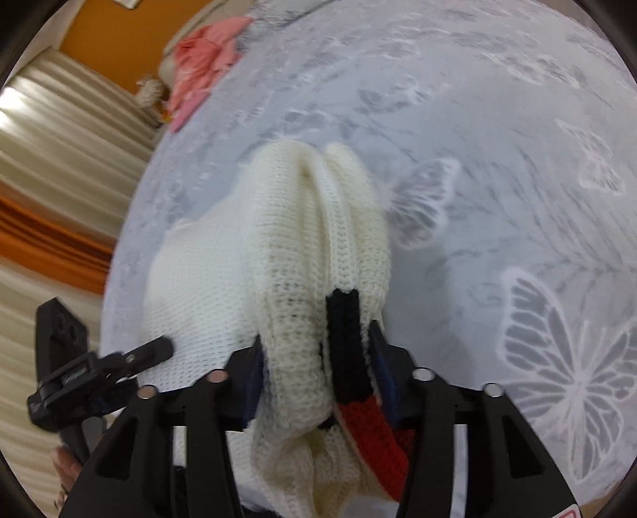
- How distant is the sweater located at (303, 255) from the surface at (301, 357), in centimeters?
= 4.6
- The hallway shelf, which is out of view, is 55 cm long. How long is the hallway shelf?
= 55 cm
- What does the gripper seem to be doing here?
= Handling a knitted garment on a bed
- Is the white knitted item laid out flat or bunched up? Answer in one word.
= Bunched
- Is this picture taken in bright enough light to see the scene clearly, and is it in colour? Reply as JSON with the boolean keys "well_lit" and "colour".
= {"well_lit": true, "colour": true}
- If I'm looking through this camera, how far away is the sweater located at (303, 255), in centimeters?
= 11.5
